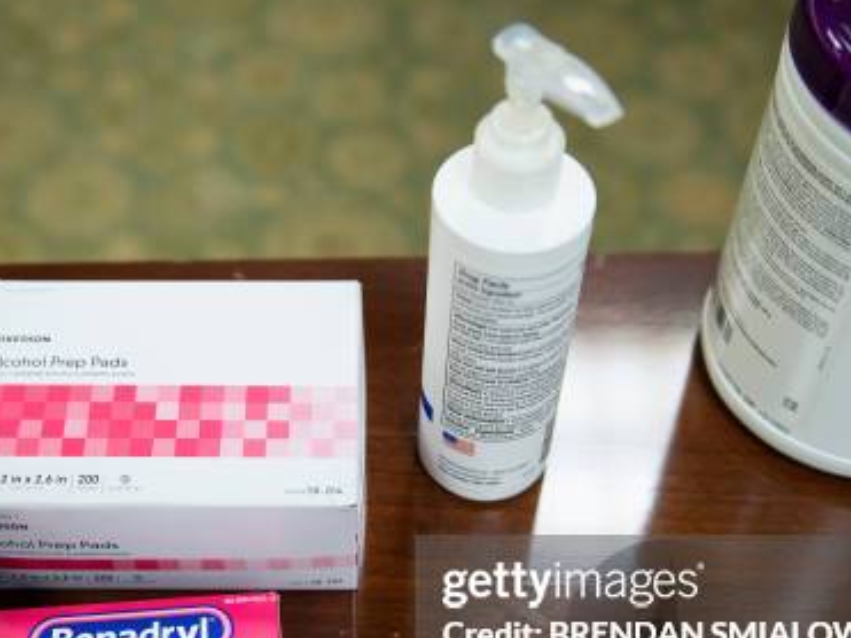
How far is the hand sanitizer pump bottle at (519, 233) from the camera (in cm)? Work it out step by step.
Edges: (549, 38), (453, 495)
Real size ≈ 18.2 cm
Size in pixels = √((549 - 453)² + (495 - 38)²) = 467 px
Focal length ≈ 1310 px
Depth = focal length · real size / size in pixels = 1310 · 18.2 / 467 = 51.1 cm
